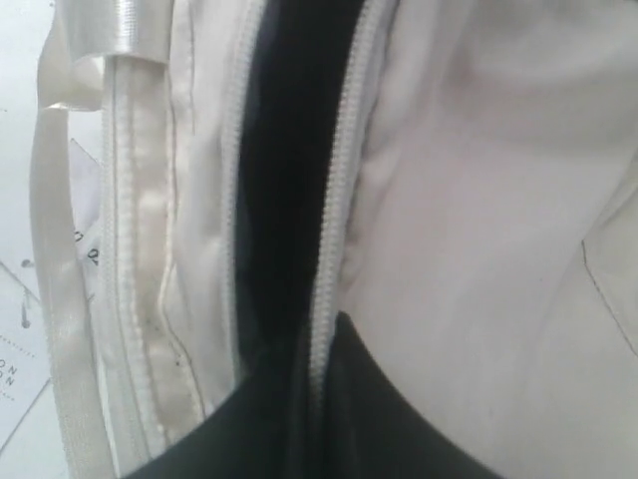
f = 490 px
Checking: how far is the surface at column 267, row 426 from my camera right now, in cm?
7.4 cm.

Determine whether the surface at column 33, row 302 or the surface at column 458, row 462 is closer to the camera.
The surface at column 458, row 462.

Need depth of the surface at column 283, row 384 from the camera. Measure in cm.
It's 8.7 cm away.

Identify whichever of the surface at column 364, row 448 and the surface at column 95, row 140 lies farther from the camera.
The surface at column 95, row 140 is further.

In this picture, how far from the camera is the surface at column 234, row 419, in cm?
The surface at column 234, row 419 sits about 7.6 cm away.

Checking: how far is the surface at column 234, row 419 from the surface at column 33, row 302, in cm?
Best guess: 21.2 cm.

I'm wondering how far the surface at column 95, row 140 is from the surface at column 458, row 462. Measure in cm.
23.7 cm or so.

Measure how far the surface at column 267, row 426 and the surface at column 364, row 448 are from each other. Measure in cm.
~1.5 cm

